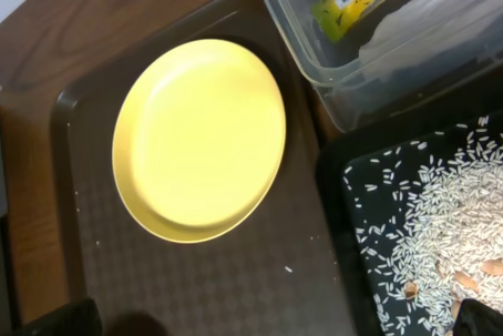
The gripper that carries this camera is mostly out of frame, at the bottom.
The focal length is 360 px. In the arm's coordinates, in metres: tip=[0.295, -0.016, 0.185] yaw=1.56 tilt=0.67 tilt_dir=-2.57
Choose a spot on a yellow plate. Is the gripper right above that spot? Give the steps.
Yellow plate: pixel (201, 132)
Going straight down, the gripper lands at: (374, 272)
Error right in the image ≈ -0.153 m
Error up in the image ≈ 0.122 m
Image right, in the arm's axes = (cos(yaw), sin(yaw)) = (cos(1.56), sin(1.56)) = (0.011, 1.000)
Image up, in the arm's axes = (-sin(yaw), cos(yaw)) = (-1.000, 0.011)
Move = error right · image right + error up · image up = -0.153 · (0.011, 1.000) + 0.122 · (-1.000, 0.011) = (-0.124, -0.152) m
Target = tip + move = (0.295, -0.016) + (-0.124, -0.152) = (0.171, -0.168) m
Length of the move = √((-0.124)² + (-0.152)²) = 0.196 m
Lined up (within 0.02 m)? 0.196 ≥ 0.02, so no
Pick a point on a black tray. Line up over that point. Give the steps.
Black tray: pixel (457, 109)
Going straight down, the gripper lands at: (374, 272)
Error right in the image ≈ 0.061 m
Error up in the image ≈ 0.116 m
Image right, in the arm's axes = (cos(yaw), sin(yaw)) = (cos(1.56), sin(1.56)) = (0.011, 1.000)
Image up, in the arm's axes = (-sin(yaw), cos(yaw)) = (-1.000, 0.011)
Move = error right · image right + error up · image up = 0.061 · (0.011, 1.000) + 0.116 · (-1.000, 0.011) = (-0.115, 0.062) m
Target = tip + move = (0.295, -0.016) + (-0.115, 0.062) = (0.180, 0.046) m
Length of the move = √((-0.115)² + 0.062²) = 0.131 m
Lined up before moving (within 0.02 m)? 0.131 ≥ 0.02, so no
